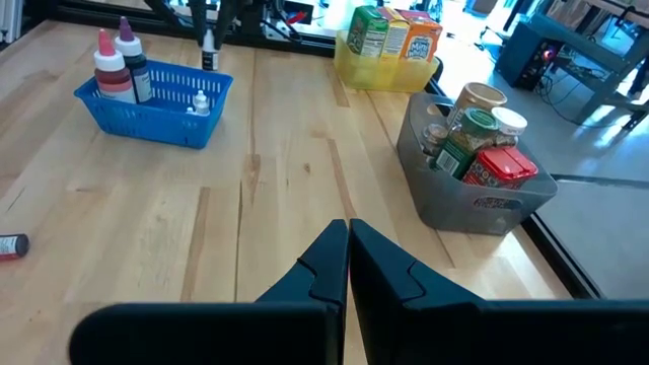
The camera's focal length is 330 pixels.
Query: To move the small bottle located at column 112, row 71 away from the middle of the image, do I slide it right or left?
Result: left
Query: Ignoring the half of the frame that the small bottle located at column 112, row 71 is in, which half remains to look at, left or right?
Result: right
